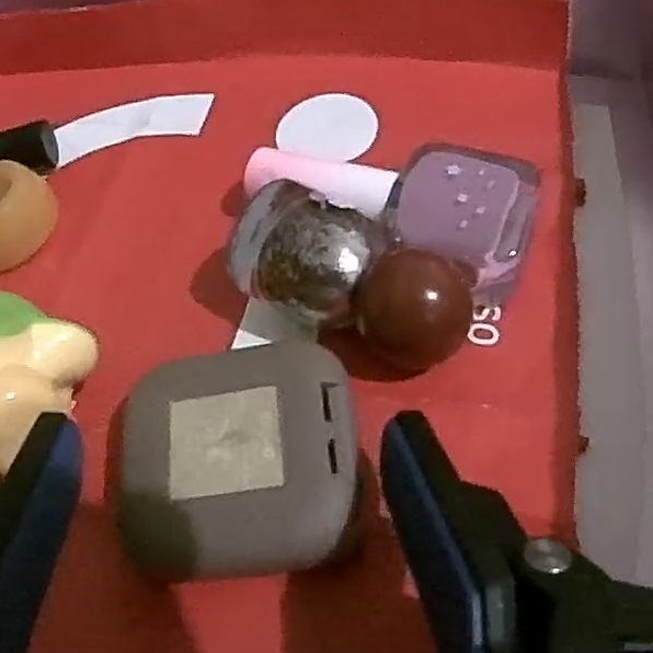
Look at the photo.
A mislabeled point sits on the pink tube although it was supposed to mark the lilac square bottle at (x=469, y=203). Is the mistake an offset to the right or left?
Left
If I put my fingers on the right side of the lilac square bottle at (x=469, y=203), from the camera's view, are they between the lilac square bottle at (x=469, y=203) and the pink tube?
No
